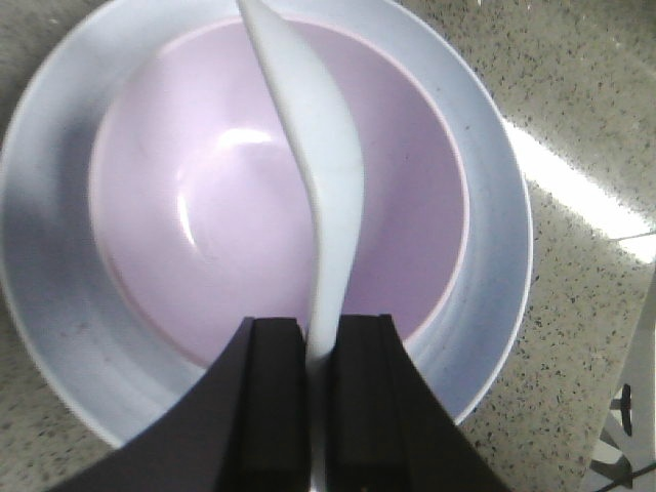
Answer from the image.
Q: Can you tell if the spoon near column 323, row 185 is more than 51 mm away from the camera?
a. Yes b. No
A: a.
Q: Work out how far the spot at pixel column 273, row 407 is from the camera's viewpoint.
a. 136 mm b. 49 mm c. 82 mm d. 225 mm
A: c.
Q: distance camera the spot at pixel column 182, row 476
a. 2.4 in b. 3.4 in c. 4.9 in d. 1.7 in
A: a.
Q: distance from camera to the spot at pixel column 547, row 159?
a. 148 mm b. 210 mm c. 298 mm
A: c.
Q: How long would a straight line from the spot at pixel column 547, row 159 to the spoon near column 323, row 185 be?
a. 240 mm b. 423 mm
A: a.
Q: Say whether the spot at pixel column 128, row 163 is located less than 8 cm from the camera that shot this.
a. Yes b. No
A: b.
